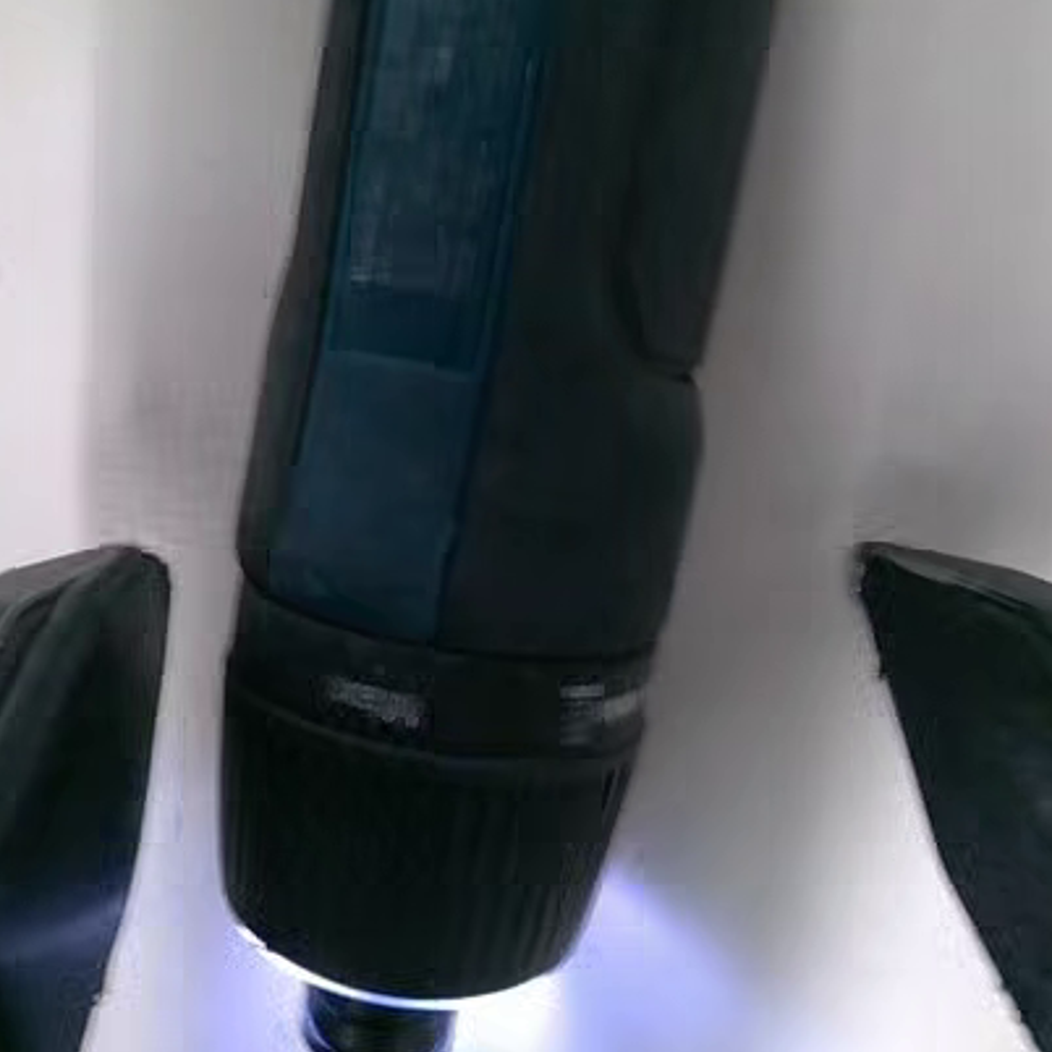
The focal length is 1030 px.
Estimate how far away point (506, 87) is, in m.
0.074
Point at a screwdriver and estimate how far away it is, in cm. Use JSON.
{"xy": [488, 380], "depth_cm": 7.8}
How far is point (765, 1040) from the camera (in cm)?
10.8
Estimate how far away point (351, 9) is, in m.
0.080
